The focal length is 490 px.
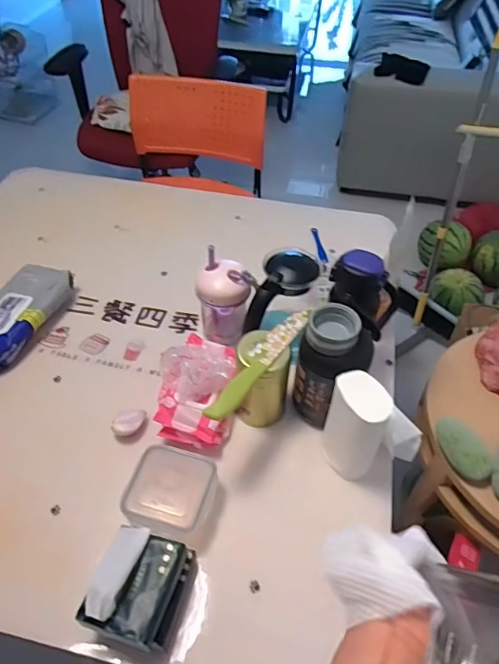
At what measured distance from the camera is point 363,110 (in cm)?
217.4

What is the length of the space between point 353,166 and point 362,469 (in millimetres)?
1945

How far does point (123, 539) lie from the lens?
585 millimetres

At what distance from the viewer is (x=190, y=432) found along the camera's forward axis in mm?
725

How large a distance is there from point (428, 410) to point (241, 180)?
158.3 cm

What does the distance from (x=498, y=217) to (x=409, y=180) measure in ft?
1.417

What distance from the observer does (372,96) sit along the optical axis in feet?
6.953

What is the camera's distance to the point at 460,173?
1360 mm

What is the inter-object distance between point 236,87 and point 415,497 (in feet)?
4.394

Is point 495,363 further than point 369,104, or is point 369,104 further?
point 369,104

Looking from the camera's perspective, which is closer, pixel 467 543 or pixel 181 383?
pixel 181 383

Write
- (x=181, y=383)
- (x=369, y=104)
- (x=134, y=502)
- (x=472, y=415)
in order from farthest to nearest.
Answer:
(x=369, y=104), (x=472, y=415), (x=181, y=383), (x=134, y=502)

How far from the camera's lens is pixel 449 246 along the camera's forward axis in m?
1.945

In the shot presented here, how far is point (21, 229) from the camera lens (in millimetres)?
1131

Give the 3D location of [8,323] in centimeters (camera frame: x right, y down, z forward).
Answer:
(-43.4, -1.5, 88.2)

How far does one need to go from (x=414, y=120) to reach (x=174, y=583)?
2138 mm

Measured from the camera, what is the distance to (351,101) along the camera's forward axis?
2159 millimetres

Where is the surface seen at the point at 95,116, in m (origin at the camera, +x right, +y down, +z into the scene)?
(-0.582, -0.819, 1.858)

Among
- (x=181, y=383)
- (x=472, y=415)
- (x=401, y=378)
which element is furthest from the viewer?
(x=401, y=378)

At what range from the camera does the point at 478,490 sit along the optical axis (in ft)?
3.318

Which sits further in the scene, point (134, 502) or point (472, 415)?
point (472, 415)

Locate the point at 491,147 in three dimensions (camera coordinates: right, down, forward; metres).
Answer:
(1.082, -0.824, 2.191)

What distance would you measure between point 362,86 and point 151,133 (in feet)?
3.236
